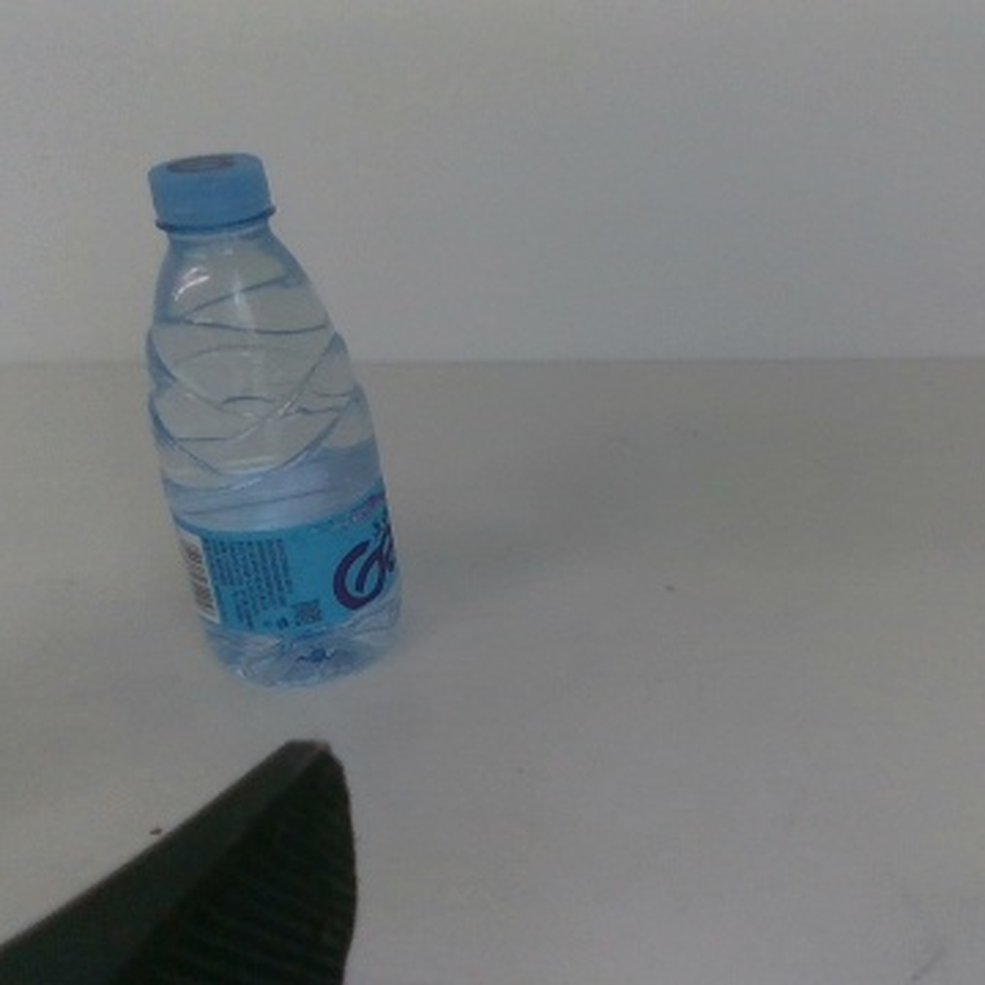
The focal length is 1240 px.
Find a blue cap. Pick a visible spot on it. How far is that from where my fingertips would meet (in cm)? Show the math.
Where the fingertips would meet: at (725, 821), depth: about 11.9 cm
Blue cap: at (209, 190), depth: about 33.9 cm
Forward = object depth - fingertip depth = 33.9 - 11.9 = 22.0 cm
Right of the fingertips: about -12.8 cm
Down from the fingertips: about -11.4 cm
Straight-line distance = sqrt(forward^2 + right^2 + down^2) = sqrt(22.0^2 + (-12.8)^2 + (-11.4)^2) = 27.9 cm
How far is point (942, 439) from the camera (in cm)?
56.0
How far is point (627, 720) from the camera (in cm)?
38.6
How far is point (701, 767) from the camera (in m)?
0.365
